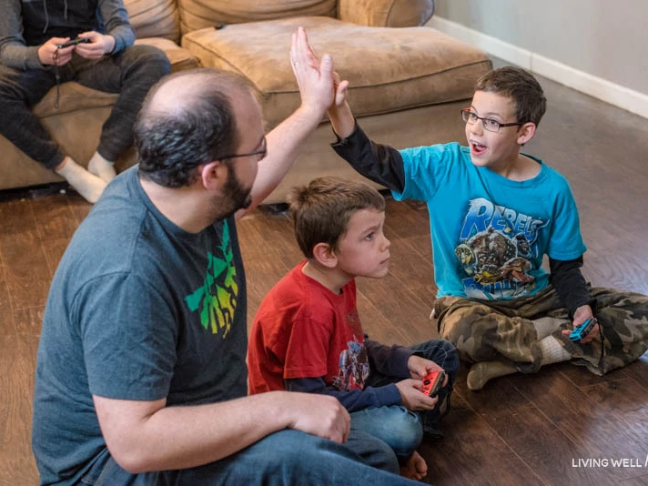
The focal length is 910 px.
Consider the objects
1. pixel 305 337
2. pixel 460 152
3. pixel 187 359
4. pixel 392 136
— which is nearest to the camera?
pixel 187 359

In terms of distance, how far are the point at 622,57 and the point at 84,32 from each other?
7.60 feet

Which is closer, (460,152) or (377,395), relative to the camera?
(377,395)

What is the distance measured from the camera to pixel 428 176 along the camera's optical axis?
82.5 inches

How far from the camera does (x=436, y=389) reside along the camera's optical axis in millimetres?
1855

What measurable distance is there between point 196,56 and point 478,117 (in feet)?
5.96

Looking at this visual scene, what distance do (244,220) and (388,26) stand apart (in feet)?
3.57

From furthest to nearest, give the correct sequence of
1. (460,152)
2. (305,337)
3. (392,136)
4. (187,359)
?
(392,136)
(460,152)
(305,337)
(187,359)

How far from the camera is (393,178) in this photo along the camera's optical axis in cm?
204

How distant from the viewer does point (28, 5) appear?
131 inches

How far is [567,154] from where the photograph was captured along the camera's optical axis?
3582mm

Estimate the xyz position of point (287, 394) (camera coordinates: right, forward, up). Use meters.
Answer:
(-0.05, 1.34, -0.22)

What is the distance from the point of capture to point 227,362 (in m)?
1.46

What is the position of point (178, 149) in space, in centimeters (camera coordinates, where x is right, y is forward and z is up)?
(-20, 124, 13)

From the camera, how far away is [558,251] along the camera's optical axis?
2.15m

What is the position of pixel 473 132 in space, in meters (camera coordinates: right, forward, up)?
(0.34, 2.07, 0.25)

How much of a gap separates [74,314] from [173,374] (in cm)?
17

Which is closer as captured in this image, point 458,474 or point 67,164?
point 458,474

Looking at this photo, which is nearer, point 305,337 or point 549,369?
point 305,337

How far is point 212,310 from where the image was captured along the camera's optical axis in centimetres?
139

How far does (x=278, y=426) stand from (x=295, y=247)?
1.61 metres

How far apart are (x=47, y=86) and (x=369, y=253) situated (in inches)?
76.7

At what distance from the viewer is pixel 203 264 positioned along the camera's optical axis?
1370 millimetres
